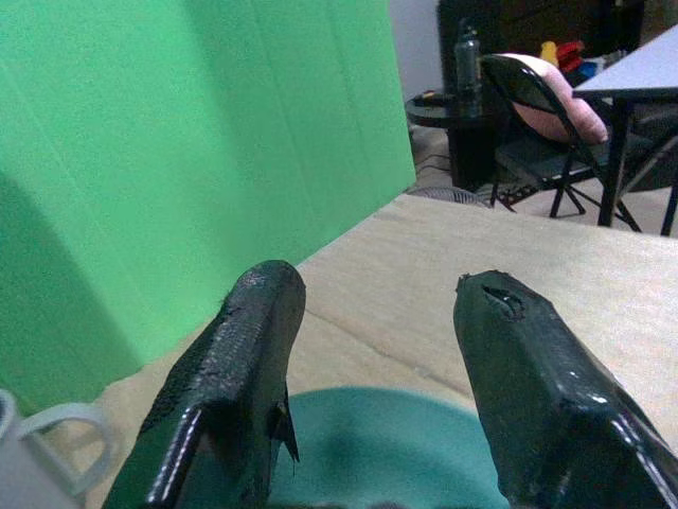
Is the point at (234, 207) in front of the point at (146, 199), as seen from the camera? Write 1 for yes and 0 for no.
0
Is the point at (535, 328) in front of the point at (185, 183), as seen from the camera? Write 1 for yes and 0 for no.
1
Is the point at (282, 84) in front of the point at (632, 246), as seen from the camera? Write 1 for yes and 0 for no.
0
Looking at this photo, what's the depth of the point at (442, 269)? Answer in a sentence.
The point at (442, 269) appears at a camera distance of 38.8 cm.
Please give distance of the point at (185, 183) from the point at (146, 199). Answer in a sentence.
The point at (146, 199) lies at a distance from the point at (185, 183) of about 3.5 cm.
